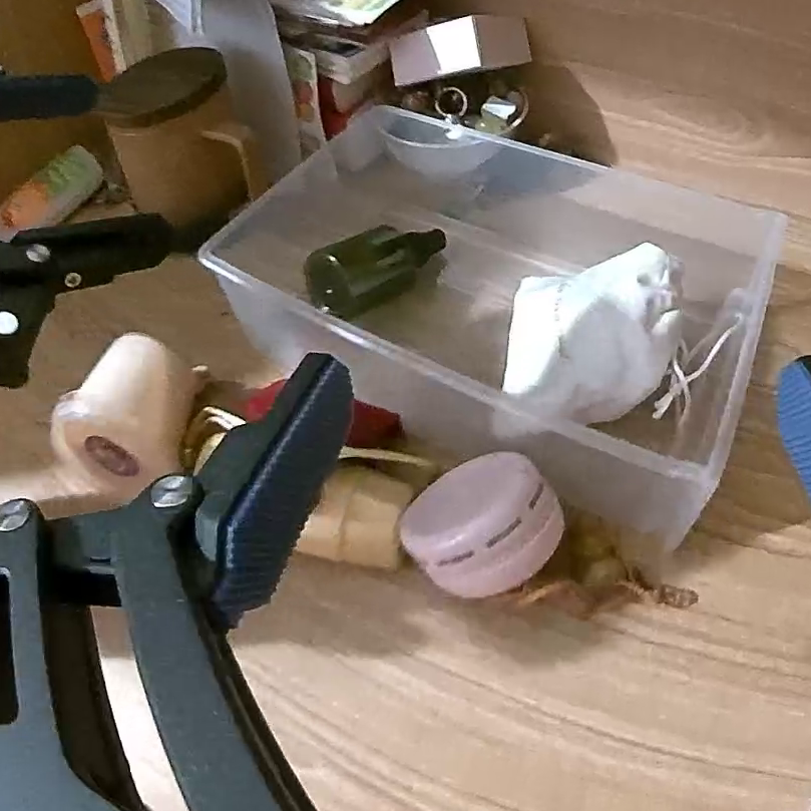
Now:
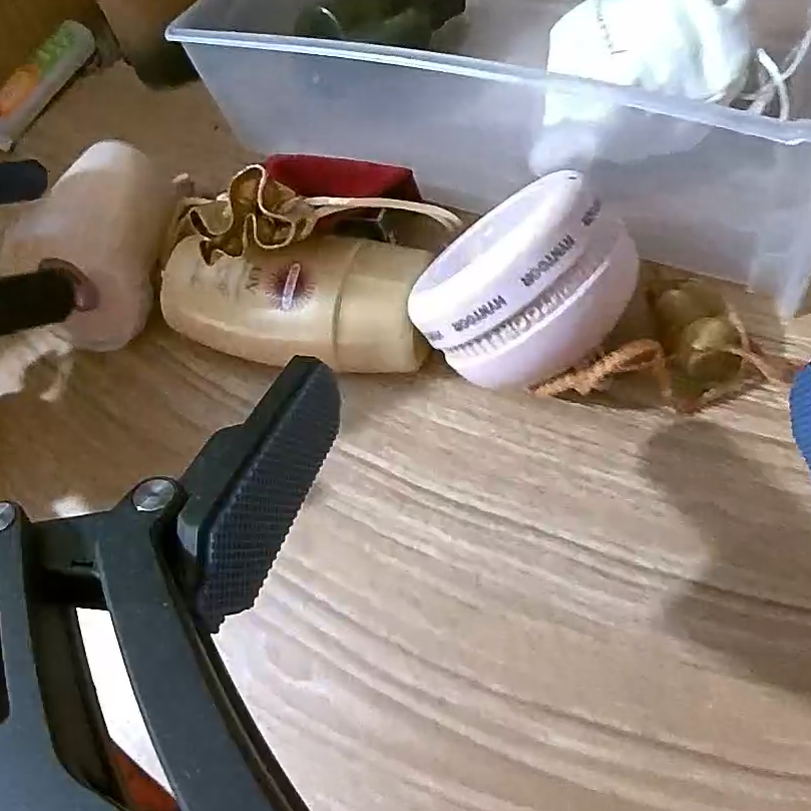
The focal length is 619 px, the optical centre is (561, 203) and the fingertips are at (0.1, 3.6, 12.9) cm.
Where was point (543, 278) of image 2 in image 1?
[500, 543]
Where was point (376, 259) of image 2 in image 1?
[371, 487]
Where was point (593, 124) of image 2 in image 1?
[542, 415]
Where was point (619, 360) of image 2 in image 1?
[545, 592]
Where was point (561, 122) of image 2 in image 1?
[517, 410]
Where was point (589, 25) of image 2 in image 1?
[547, 322]
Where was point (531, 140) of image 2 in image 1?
[494, 414]
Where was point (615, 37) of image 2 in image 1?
[565, 344]
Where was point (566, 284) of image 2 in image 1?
[515, 545]
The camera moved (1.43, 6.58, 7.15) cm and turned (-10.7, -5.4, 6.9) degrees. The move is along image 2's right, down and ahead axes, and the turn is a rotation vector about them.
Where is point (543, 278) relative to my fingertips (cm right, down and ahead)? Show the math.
In image 1: (500, 543)
Lens distortion: too large to triangulate
Depth by eye ≈ 14.4 cm
Right of the camera = (x − centre x) × depth / focal length = (543 − 561) × 14.4 / 619 = -0.4 cm
Down from the camera = (y − centre y) × depth / focal length = (278 − 203) × 14.4 / 619 = 1.7 cm
Offset = (right, down, depth) − fingertips = (-0.4, 1.7, 14.4) − (0.1, 3.6, 12.9) = (-0.5, -1.9, 1.5) cm
If I closed now, would that point be between the fingertips? no
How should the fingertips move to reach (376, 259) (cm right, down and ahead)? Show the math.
In image 1: (371, 487)
Lens distortion: too large to triangulate
Depth by eye ≈ 19.2 cm
Right of the camera ≈ -5.9 cm
Down from the camera ≈ 1.8 cm
Offset = (right, down, depth) − fingertips = (-5.9, 1.8, 19.2) − (0.1, 3.6, 12.9) = (-6.0, -1.8, 6.3) cm
If I closed now, would that point be between the fingertips? no
